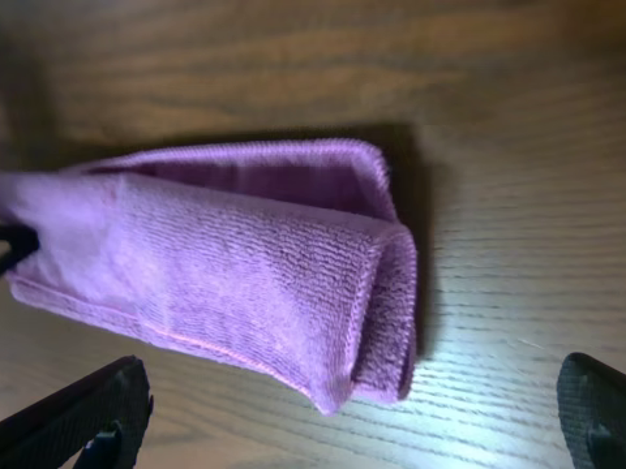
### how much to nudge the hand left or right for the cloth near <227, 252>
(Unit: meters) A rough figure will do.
Left 0.05 meters.

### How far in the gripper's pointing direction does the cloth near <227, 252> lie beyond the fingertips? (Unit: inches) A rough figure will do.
3 inches.

